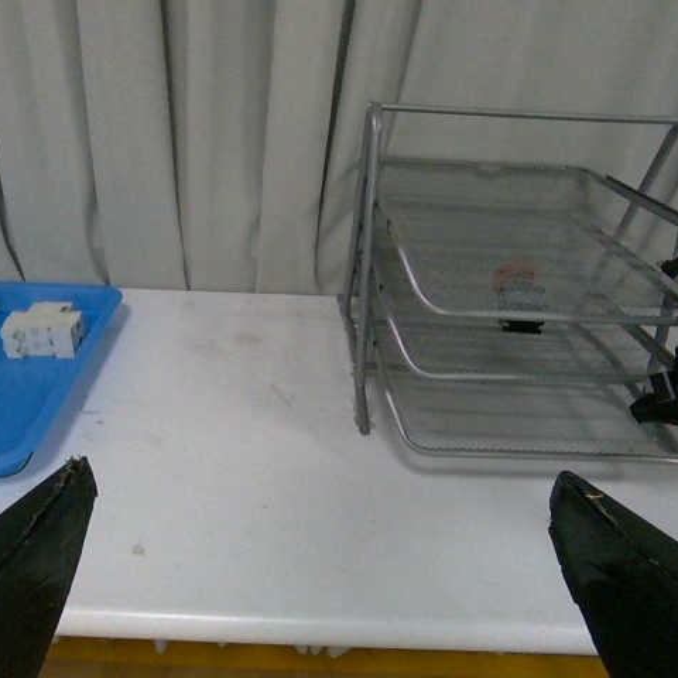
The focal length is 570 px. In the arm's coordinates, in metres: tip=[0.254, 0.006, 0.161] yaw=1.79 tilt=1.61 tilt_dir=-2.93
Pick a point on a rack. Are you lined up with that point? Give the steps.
Rack: at (369, 283)
Spot straight below the gripper: below the picture
Error right in the picture ~ 0.098 m
Error up in the picture ~ 0.411 m
Picture right, in the arm's axes = (cos(yaw), sin(yaw)) = (cos(1.79), sin(1.79)) = (-0.217, 0.976)
Picture up, in the arm's axes = (-sin(yaw), cos(yaw)) = (-0.976, -0.217)
Move = error right * picture right + error up * picture up = 0.098 * (-0.217, 0.976) + 0.411 * (-0.976, -0.217) = (-0.422, 0.006) m
Goal = tip + move = (0.254, 0.006) + (-0.422, 0.006) = (-0.168, 0.012) m
Length of the move = sqrt((-0.422)**2 + 0.006**2) = 0.422 m
Lined up (within 0.02 m)? 0.422 >= 0.02, so no
